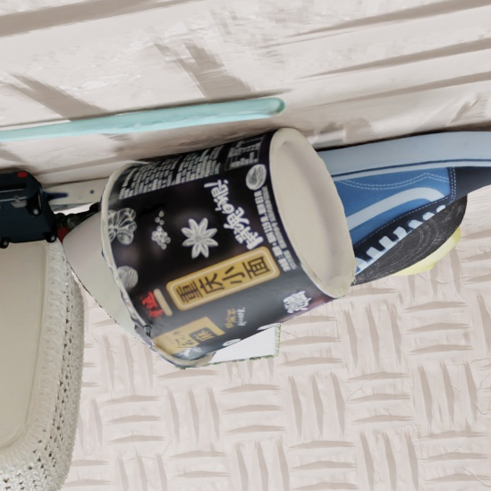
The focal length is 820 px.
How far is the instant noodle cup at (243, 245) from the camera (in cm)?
50.2
